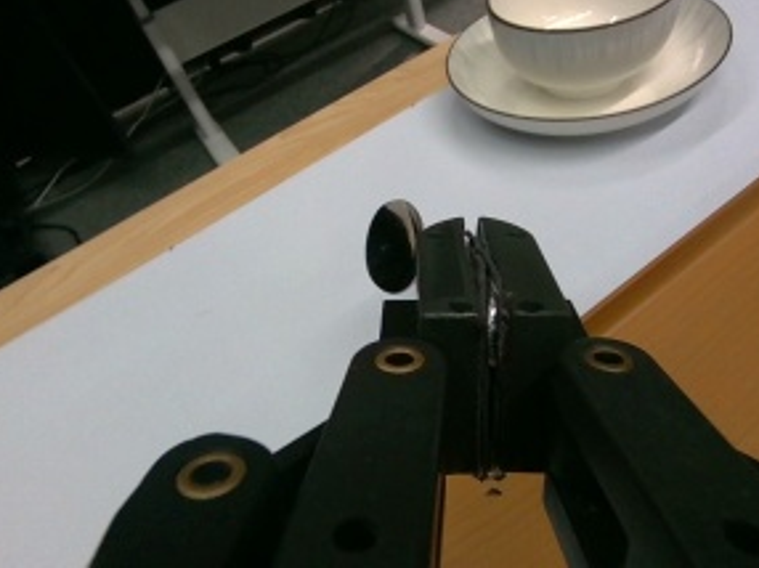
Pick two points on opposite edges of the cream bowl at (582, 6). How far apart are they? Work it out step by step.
Real span ≈ 10.0 cm
Opposite edges: (492, 21), (672, 21)
Apparent span = 672 - 492 = 180 px
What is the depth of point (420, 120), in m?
0.41
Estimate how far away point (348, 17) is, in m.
2.06
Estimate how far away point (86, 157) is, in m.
1.62
